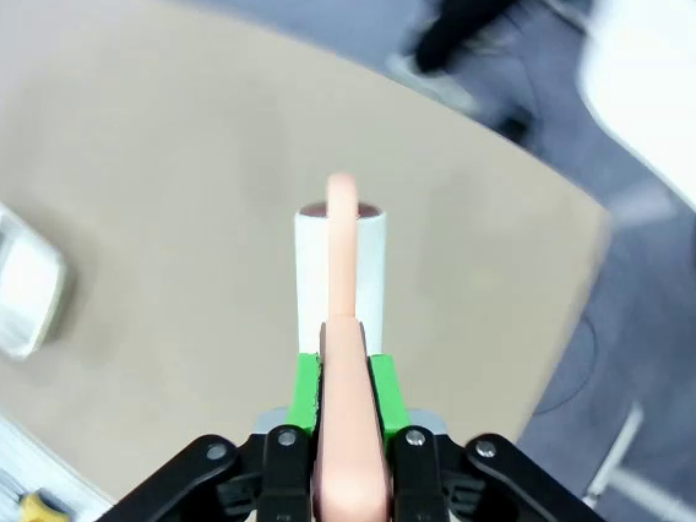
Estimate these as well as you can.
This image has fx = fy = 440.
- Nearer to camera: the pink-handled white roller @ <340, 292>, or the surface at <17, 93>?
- the pink-handled white roller @ <340, 292>
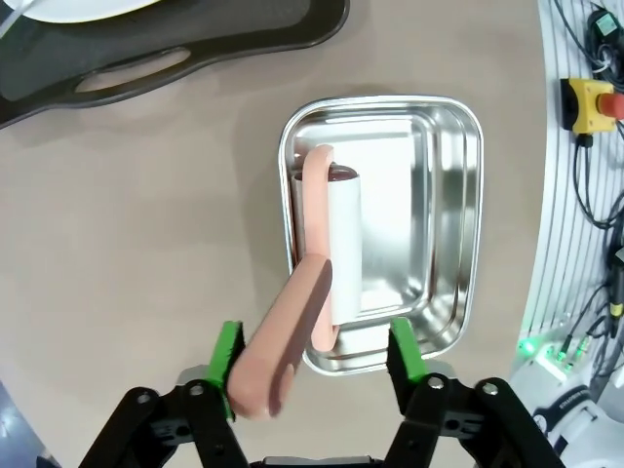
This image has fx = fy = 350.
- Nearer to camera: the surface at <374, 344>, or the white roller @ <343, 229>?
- the white roller @ <343, 229>
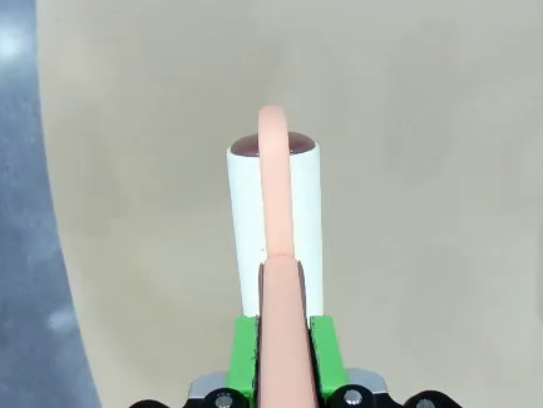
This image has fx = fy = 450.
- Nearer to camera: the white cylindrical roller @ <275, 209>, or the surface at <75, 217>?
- the white cylindrical roller @ <275, 209>
